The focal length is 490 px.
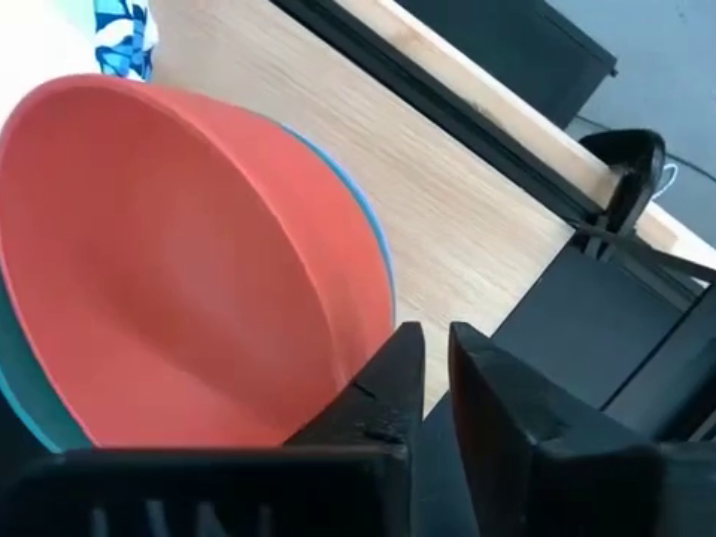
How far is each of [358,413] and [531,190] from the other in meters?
0.25

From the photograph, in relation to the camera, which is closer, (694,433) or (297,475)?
(297,475)

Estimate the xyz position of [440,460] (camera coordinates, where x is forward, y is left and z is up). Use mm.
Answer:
(339, -59, -135)

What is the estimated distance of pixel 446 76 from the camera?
28.8cm

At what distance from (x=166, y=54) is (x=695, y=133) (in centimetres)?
110.9

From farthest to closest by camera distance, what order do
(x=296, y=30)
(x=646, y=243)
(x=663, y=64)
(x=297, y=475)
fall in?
(x=663, y=64)
(x=646, y=243)
(x=296, y=30)
(x=297, y=475)

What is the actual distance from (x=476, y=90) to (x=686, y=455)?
0.28 metres

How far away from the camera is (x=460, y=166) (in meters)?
0.27

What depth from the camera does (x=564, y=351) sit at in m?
0.32

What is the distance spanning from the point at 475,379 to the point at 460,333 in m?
0.02

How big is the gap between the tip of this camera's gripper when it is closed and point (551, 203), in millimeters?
208

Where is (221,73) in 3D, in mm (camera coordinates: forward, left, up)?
(270, 74, 106)

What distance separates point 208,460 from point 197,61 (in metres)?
0.28

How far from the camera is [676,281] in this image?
0.30 meters

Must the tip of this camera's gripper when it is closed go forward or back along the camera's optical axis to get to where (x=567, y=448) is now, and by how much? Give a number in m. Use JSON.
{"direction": "back", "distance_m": 0.052}

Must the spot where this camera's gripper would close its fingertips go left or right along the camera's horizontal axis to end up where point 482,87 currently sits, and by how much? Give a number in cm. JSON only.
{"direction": "right", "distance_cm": 5.5}

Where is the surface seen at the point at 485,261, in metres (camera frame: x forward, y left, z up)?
(0.274, -0.073, 0.004)

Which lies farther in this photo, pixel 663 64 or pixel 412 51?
pixel 663 64

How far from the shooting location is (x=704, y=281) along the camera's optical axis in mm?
296

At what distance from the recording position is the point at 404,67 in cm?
27.9

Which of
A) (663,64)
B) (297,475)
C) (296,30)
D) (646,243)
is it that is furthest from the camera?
(663,64)

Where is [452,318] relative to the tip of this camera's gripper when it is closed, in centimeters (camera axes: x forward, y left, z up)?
(17.4, -3.6, -1.1)

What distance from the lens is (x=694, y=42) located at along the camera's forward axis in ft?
3.15

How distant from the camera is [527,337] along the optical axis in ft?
1.06

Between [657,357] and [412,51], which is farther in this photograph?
[657,357]

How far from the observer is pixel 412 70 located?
0.28 metres

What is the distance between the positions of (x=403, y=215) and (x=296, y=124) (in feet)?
0.25
